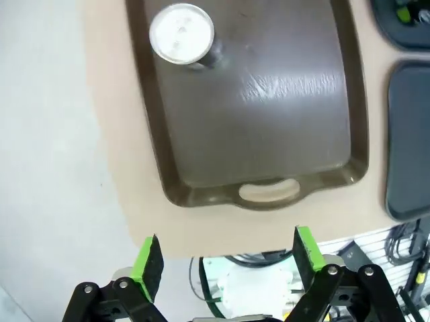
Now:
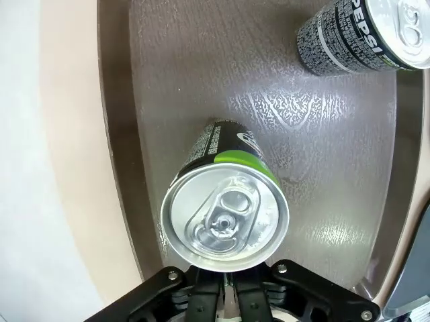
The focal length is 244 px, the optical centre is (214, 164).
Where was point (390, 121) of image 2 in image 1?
[327, 11]
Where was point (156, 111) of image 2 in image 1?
hidden
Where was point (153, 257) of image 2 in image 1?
[162, 131]
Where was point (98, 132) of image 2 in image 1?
[123, 43]
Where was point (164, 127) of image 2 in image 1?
hidden
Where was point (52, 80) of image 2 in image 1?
[91, 18]
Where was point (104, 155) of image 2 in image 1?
[127, 58]
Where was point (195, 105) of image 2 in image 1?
hidden
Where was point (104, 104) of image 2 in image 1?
[129, 18]
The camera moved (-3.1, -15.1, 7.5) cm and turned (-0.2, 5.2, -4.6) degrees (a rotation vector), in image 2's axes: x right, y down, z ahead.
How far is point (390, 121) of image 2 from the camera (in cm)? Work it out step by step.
In image 1: (327, 11)
Lens distortion: too large to triangulate
Depth ≈ 19.4 cm
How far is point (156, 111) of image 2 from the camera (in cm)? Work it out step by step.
In image 1: hidden, so can't triangulate
Depth ≈ 20.0 cm
